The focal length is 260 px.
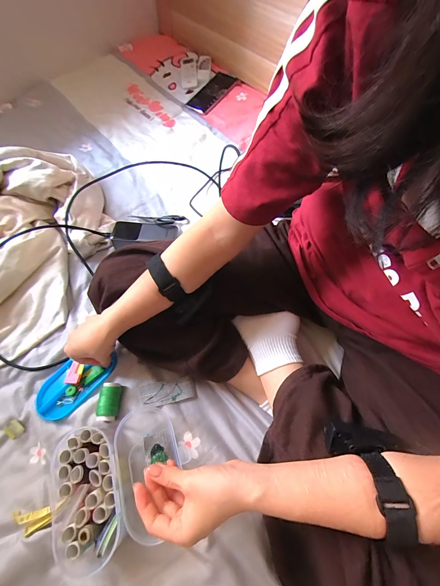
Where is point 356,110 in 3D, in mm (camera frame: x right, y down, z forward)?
(81, -109, 152)

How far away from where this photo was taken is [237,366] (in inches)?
15.23

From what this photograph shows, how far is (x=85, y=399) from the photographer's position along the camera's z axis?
41.6 cm

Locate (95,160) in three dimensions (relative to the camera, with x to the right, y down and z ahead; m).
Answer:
(-0.333, -0.353, 0.682)

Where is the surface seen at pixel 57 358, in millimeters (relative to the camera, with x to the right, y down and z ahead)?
(-284, 114, 447)

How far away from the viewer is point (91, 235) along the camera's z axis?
533 millimetres

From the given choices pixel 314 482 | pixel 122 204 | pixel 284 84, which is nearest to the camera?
pixel 284 84

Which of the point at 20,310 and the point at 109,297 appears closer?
the point at 109,297

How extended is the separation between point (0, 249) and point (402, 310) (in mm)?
621

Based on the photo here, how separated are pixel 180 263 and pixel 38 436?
363 millimetres

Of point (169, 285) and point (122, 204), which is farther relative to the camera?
point (122, 204)

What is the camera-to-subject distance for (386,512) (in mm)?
214

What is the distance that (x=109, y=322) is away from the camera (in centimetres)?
33.2

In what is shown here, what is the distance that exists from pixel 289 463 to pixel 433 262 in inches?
9.00

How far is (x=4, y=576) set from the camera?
1.025 ft

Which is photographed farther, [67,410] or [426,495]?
[67,410]

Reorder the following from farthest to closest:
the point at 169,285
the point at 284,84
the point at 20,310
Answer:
the point at 20,310 → the point at 169,285 → the point at 284,84

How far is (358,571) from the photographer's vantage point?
22.4 centimetres

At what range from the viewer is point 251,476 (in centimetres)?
24.8

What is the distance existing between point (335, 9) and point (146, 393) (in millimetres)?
452

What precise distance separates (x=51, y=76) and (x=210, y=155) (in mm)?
526

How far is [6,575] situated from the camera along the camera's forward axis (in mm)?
314

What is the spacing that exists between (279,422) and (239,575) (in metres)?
0.180
